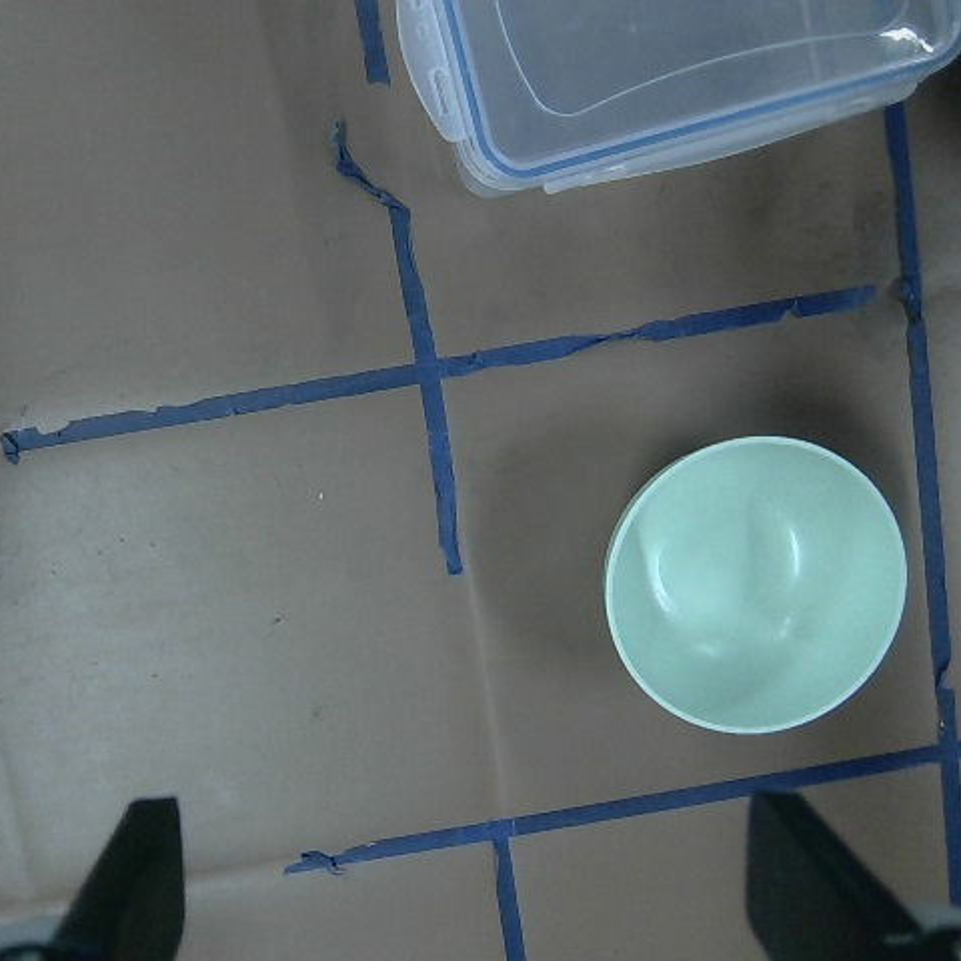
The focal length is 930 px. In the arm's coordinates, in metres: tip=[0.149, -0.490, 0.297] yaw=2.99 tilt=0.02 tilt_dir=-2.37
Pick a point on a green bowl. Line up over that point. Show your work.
Green bowl: at (757, 561)
Spot straight below the gripper: (410, 551)
Offset right in the image ≈ 0.172 m
Offset up in the image ≈ -0.007 m
Image right, in the arm's axes = (cos(yaw), sin(yaw)) = (cos(2.99), sin(2.99)) = (-0.989, 0.151)
Image up, in the arm's axes = (-sin(yaw), cos(yaw)) = (-0.151, -0.989)
Move = offset right * image right + offset up * image up = 0.172 * (-0.989, 0.151) + (-0.007) * (-0.151, -0.989) = (-0.169, 0.033) m
Goal = tip + move = (0.149, -0.490) + (-0.169, 0.033) = (-0.020, -0.457) m
Length of the move = sqrt((-0.169)^2 + 0.033^2) = 0.172 m
Lined up before the move (within 0.02 m)? 0.172 >= 0.02, so no
